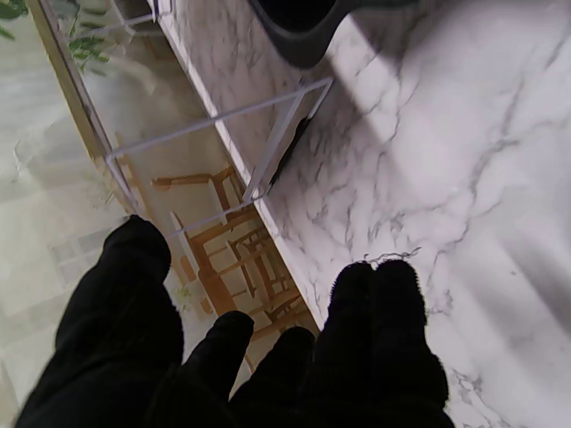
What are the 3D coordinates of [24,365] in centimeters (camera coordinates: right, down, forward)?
(-47.5, 27.6, 52.0)

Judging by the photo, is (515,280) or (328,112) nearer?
(515,280)

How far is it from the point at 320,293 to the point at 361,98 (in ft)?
0.921

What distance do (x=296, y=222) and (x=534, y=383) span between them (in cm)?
26.9

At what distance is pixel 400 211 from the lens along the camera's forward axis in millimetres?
254

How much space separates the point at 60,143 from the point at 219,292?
492 mm

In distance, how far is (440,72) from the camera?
0.184 metres

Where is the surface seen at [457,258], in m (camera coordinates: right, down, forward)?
(0.111, 0.030, 0.226)

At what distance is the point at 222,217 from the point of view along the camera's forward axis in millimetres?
811

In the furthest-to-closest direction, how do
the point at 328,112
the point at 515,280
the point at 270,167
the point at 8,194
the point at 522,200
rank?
the point at 8,194
the point at 270,167
the point at 328,112
the point at 515,280
the point at 522,200

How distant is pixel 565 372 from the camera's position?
0.192m

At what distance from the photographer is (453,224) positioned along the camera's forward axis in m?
0.218

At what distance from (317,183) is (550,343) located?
0.212 meters

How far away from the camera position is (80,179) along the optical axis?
0.663m

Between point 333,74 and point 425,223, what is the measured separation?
0.129m

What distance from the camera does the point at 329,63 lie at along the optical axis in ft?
0.834

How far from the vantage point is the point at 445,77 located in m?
0.184

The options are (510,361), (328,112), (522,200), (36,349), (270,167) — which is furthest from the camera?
(36,349)

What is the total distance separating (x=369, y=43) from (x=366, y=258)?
18.3 cm

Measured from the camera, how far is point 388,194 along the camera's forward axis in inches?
10.15

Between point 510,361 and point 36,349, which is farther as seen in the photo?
point 36,349

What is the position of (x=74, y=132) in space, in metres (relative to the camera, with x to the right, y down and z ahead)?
(-0.481, -0.186, 0.689)

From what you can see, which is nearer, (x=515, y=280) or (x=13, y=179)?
(x=515, y=280)
